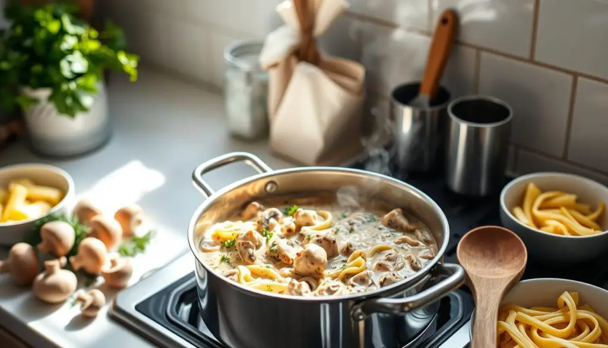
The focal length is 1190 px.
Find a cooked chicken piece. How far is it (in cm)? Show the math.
Position in the image: (324, 244)
Opposite edges: (305, 238), (337, 248)
Size in pixels = √((337 − 305)² + (248 − 238)²) = 34 px
Physical size ≈ 3.5 cm
Distance from the camera = focal length × physical size / size in pixels = 1190 × 3.5 / 34 = 122.5 cm
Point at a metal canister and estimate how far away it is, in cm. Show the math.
Position in the image: (477, 144)
Opposite edges: (471, 194), (483, 96)
Size in pixels = √((483 − 471)² + (194 − 96)²) = 99 px
Physical size ≈ 11.5 cm
Distance from the camera = focal length × physical size / size in pixels = 1190 × 11.5 / 99 = 138.2 cm
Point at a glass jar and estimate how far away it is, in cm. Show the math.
Position in the image: (246, 90)
Opposite edges: (242, 41), (250, 139)
Size in pixels = √((250 − 242)² + (139 − 41)²) = 98 px
Physical size ≈ 12.8 cm
Distance from the camera = focal length × physical size / size in pixels = 1190 × 12.8 / 98 = 155.4 cm
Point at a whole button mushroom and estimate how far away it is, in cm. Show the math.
Position in the image: (54, 282)
Opposite edges: (44, 301), (65, 257)
Size in pixels = √((65 − 44)² + (301 − 257)²) = 49 px
Physical size ≈ 5.1 cm
Distance from the camera = focal length × physical size / size in pixels = 1190 × 5.1 / 49 = 123.9 cm
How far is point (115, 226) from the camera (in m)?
1.354
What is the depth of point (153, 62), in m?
1.836
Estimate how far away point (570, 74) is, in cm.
133.2
